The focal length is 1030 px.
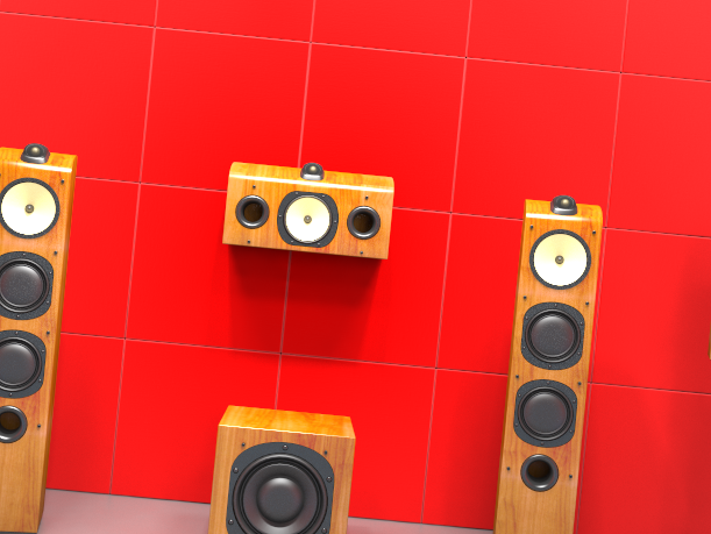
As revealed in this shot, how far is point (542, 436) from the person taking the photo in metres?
2.81

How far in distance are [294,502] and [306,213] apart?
870 mm

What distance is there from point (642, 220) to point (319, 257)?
1043 millimetres

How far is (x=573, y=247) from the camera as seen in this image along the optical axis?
2.80 meters

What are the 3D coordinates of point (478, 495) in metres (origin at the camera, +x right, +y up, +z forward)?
(0.39, -0.73, 3.33)

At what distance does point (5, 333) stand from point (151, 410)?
0.69 metres

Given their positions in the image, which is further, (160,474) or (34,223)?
(160,474)

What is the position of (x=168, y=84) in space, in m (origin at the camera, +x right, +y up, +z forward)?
(-0.60, 0.58, 3.27)

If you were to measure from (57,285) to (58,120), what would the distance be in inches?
29.5

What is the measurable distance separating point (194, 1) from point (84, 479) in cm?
157

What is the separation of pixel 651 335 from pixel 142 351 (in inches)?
64.1

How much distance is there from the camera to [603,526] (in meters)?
3.35

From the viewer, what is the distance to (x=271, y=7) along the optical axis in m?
3.28

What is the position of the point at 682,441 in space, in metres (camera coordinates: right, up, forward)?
(1.05, -0.56, 3.36)

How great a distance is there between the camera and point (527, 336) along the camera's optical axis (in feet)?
9.20

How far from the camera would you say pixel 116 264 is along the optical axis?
3265 mm

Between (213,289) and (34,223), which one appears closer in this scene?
(34,223)

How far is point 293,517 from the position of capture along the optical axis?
2.70 m

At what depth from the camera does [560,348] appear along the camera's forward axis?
2790 mm

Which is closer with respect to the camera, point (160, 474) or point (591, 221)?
point (591, 221)

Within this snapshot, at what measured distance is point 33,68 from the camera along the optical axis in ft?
10.6
